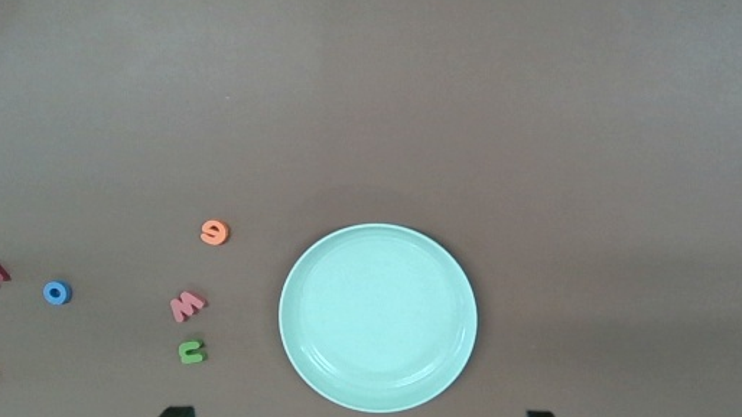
Prompt: How wide is the green plate from the gripper's point of view?
Response: Maybe 19.9 centimeters.

Prompt: what is distance of the green plate to the camera
Response: It's about 57.8 centimeters away.

